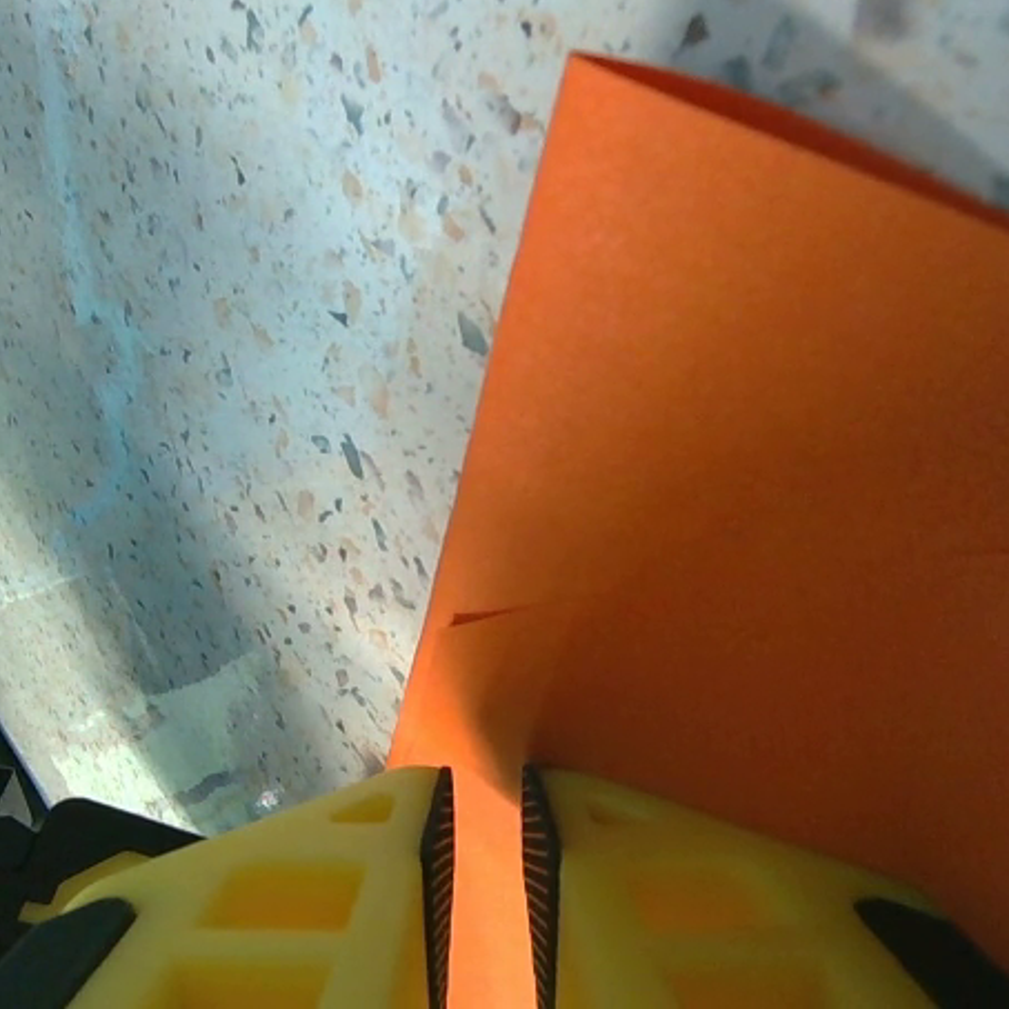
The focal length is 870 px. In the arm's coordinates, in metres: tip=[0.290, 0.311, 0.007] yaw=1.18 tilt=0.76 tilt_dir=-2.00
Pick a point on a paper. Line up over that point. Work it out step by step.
Paper: pixel (832, 565)
Where the gripper would land: (496, 803)
Offset right in the image: about 0.031 m
Offset up in the image: about 0.041 m
Image right, in the arm's axes = (cos(yaw), sin(yaw)) = (cos(1.18), sin(1.18)) = (0.381, 0.925)
Image up, in the arm's axes = (-sin(yaw), cos(yaw)) = (-0.925, 0.381)
Move = offset right * image right + offset up * image up = 0.031 * (0.381, 0.925) + 0.041 * (-0.925, 0.381) = (-0.026, 0.044) m
Goal = tip + move = (0.290, 0.311) + (-0.026, 0.044) = (0.264, 0.355) m
Distance to move = sqrt((-0.026)^2 + 0.044^2) = 0.051 m
Already lined up (within 0.02 m)? 0.051 >= 0.02, so no
